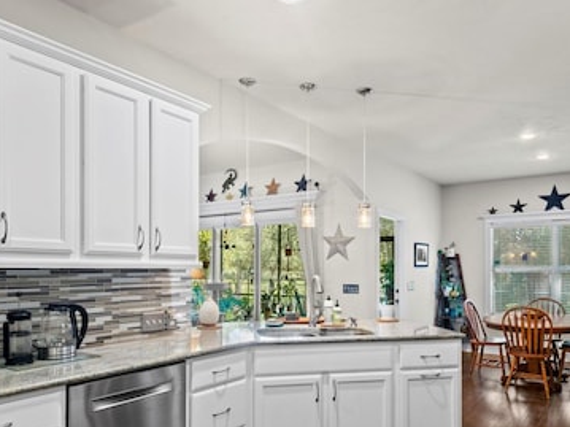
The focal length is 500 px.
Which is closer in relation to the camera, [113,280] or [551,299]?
[113,280]

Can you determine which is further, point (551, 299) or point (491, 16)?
point (551, 299)

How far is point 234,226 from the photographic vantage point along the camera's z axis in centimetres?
610

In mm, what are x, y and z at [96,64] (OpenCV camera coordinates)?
(-882, -689, 2483)

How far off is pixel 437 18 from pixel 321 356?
198 cm

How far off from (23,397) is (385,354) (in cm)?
193

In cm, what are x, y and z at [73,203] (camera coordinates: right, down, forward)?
(-96, -3, 236)

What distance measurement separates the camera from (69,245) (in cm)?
231

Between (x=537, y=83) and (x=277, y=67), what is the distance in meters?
1.87

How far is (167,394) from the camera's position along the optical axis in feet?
7.39

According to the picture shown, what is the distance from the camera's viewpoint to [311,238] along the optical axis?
550 centimetres

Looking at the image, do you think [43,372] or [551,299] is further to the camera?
[551,299]

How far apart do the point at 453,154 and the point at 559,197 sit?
216 cm

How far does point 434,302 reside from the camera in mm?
7202

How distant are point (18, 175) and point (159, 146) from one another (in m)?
0.80

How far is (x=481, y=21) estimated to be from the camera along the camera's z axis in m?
2.79

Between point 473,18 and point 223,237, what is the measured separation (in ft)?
13.9

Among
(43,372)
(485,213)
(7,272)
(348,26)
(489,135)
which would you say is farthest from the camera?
(485,213)

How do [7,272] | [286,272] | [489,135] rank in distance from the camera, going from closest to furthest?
[7,272] < [489,135] < [286,272]

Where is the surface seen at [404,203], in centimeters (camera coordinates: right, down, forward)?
(155, -11, 642)

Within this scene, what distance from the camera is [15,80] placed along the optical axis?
2.17 m

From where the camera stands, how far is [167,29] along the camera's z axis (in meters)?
2.96

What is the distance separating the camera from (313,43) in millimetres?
3116
